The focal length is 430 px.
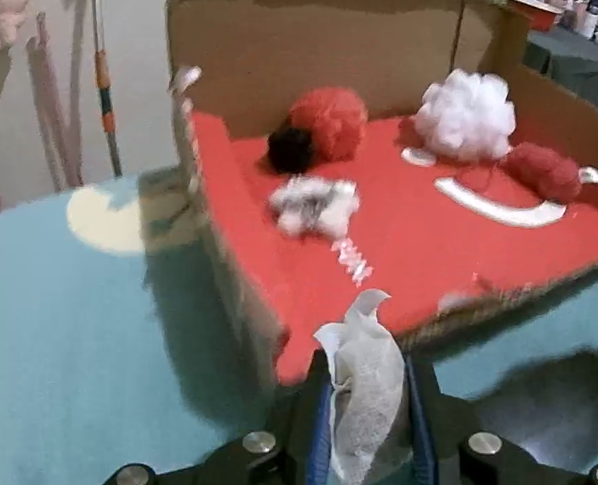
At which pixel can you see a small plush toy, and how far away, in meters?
(311, 203), 0.281 meters

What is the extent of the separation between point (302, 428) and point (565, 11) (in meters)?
1.635

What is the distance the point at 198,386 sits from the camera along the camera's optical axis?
0.640 ft

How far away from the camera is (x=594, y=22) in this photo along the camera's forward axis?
3.361 ft

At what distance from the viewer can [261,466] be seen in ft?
0.244

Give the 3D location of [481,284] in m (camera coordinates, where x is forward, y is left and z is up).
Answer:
(0.240, -0.110, -0.026)

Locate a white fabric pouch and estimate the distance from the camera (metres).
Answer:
(370,400), 0.104 metres

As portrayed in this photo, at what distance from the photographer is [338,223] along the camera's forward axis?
270mm

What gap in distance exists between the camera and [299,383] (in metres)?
0.159

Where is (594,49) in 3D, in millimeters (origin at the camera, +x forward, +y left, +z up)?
(912, -828, 585)

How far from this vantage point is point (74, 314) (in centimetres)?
22.6

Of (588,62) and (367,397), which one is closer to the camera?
(367,397)

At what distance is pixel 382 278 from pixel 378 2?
253 mm

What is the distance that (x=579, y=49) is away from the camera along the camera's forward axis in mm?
835

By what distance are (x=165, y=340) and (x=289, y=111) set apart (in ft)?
0.790

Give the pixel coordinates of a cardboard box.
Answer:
(328, 49)

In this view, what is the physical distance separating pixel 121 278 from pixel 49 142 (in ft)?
3.759

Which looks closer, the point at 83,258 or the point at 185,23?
the point at 83,258

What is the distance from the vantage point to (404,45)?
14.47 inches

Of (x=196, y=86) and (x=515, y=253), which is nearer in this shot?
(x=515, y=253)
